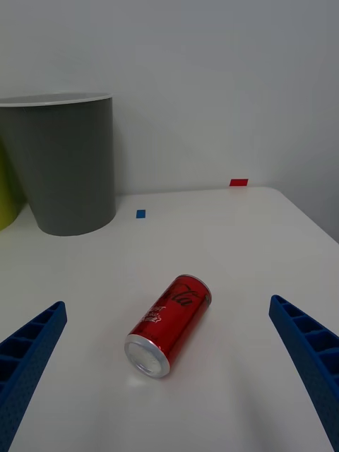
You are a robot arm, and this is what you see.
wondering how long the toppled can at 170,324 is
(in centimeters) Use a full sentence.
The longest visible dimension of the toppled can at 170,324 is 11.5 cm.
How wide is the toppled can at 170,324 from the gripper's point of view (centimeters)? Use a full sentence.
To fit around the toppled can at 170,324, the fingers should spread 4.7 cm.
